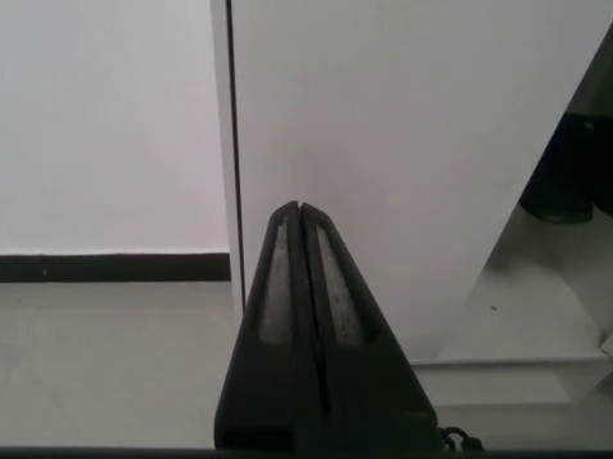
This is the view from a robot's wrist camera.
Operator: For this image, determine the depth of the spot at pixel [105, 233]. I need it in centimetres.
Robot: 66 centimetres, roughly.
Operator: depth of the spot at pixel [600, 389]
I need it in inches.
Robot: Looks like 26 inches.
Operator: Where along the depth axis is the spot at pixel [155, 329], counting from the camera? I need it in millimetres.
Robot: 665 millimetres from the camera.
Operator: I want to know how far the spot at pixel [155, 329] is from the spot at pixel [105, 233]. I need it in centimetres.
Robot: Approximately 18 centimetres.
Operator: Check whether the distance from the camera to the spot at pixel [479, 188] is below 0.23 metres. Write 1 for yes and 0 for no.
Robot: 0
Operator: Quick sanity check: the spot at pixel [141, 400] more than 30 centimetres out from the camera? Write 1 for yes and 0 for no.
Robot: 1
